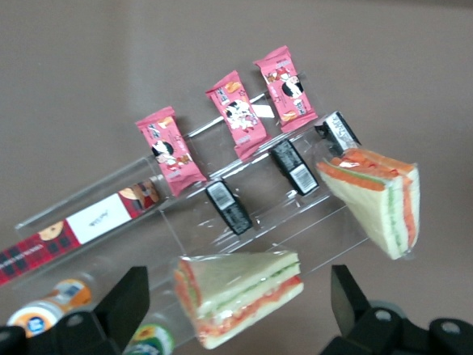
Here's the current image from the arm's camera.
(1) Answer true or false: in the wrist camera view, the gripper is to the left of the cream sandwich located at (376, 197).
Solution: true
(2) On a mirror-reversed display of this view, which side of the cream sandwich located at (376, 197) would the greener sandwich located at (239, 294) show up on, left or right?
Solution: right
